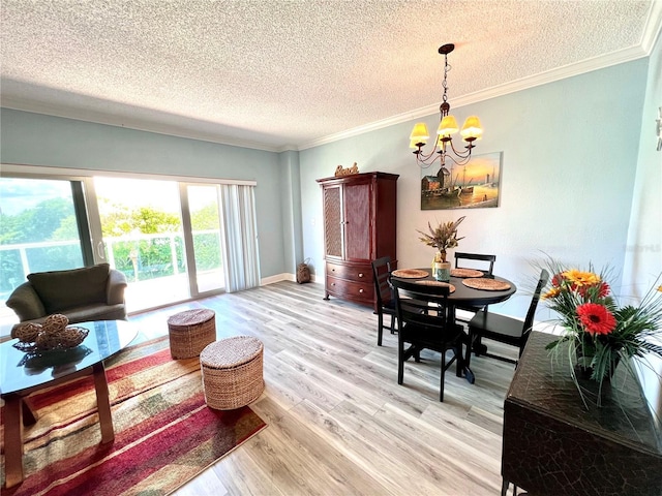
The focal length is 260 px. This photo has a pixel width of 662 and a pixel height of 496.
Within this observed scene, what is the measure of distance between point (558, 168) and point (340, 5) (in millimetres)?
2544

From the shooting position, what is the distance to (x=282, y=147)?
5.15 m

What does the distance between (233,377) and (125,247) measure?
3.23 metres

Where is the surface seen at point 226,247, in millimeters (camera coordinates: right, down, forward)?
(-1861, -9, 4652)

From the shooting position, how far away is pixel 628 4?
1718 mm

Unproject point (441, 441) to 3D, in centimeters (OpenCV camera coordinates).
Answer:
(67, 119, 161)

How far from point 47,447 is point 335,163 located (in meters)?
4.43

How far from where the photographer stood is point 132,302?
3963 millimetres

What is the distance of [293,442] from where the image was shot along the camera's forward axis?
1.62 metres

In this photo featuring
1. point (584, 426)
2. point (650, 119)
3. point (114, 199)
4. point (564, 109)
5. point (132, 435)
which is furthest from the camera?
point (114, 199)

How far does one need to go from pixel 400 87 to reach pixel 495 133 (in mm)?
1207

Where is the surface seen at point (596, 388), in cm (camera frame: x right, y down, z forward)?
(107, 56, 106)

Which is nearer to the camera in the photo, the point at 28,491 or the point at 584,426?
the point at 584,426

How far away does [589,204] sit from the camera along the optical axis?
2520mm

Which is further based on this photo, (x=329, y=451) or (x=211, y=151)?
(x=211, y=151)

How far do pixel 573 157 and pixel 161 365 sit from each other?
4440 millimetres

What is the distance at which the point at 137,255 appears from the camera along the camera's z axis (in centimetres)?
403

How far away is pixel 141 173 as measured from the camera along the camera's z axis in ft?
12.1

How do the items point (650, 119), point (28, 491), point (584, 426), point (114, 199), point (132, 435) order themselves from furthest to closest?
point (114, 199), point (650, 119), point (132, 435), point (28, 491), point (584, 426)

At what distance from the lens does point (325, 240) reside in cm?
429

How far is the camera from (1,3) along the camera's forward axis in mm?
1550

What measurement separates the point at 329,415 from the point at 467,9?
2.88 meters

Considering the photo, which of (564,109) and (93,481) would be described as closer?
(93,481)
